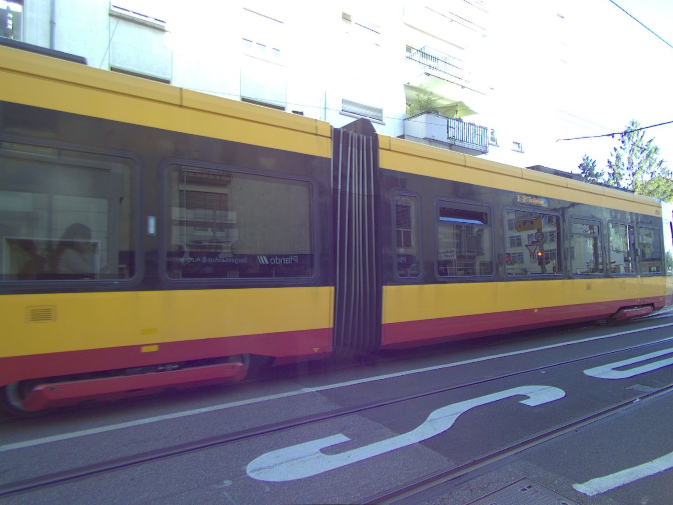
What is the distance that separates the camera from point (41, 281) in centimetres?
365

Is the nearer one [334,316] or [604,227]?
[334,316]

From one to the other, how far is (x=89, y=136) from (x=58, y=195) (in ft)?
1.99

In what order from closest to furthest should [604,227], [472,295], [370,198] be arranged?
1. [370,198]
2. [472,295]
3. [604,227]

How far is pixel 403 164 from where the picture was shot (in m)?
6.10

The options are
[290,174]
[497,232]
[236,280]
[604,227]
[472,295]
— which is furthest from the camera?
[604,227]

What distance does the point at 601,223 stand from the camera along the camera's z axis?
32.0 feet

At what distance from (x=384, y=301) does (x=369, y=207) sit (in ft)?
4.33

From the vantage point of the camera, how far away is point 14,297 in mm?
3529

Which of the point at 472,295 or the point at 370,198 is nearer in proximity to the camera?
the point at 370,198

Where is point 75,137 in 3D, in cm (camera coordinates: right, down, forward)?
(-240, -102, 383)

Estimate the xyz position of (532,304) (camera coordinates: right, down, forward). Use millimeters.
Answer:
(3782, 973, 7996)

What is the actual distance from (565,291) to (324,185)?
6.14m

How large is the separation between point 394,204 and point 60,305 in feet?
14.0

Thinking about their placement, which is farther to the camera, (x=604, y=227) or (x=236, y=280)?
(x=604, y=227)

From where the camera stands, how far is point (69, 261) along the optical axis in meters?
4.04

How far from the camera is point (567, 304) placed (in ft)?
28.7

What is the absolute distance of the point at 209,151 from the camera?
454cm

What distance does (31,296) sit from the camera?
359 centimetres

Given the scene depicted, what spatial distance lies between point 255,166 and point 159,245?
2664 mm

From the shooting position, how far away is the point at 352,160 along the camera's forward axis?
5624 mm

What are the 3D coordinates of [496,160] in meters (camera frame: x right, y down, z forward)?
(2.91, -1.60, 7.52)

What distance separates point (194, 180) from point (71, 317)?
171cm
